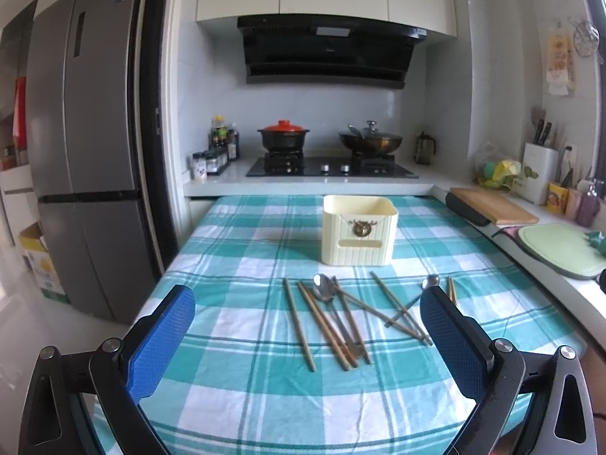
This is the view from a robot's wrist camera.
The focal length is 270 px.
(1) In the image, should the cream utensil holder at pixel x=360, y=226 move up or down to reach the fridge at pixel x=92, y=97? Format: JSON
Solution: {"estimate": "up"}
(2) To reach the cream utensil holder at pixel x=360, y=226, which way would the wooden cutting board at pixel x=497, y=208 need to slide across the image, right or left? Format: JSON
Solution: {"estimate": "left"}
(3) Is the fridge at pixel x=92, y=97 on the right-hand or left-hand side of the cream utensil holder at pixel x=360, y=226 in this picture? Format: JSON
Solution: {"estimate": "left"}
(4) For the wooden cutting board at pixel x=497, y=208 to end up at the red-lidded pot at pixel x=283, y=136, does it shift right or left? Format: JSON
Solution: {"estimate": "left"}
